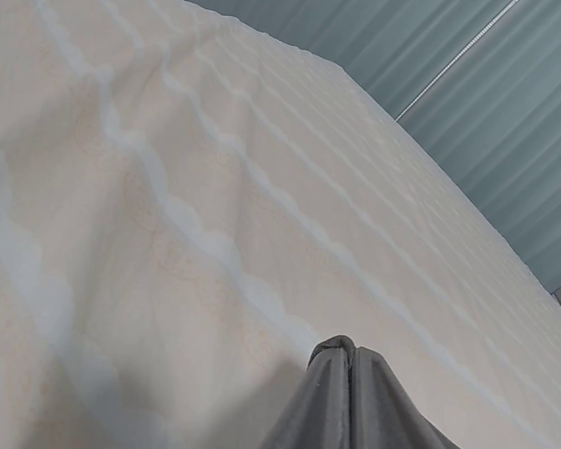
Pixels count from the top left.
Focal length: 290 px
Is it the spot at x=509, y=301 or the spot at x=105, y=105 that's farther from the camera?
The spot at x=509, y=301
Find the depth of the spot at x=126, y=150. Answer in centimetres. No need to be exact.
Approx. 14 cm
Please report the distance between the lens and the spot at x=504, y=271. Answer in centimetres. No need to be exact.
Approx. 50 cm
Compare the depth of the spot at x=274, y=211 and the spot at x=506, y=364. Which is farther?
The spot at x=506, y=364
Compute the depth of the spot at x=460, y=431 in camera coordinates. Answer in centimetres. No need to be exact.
Approx. 14 cm
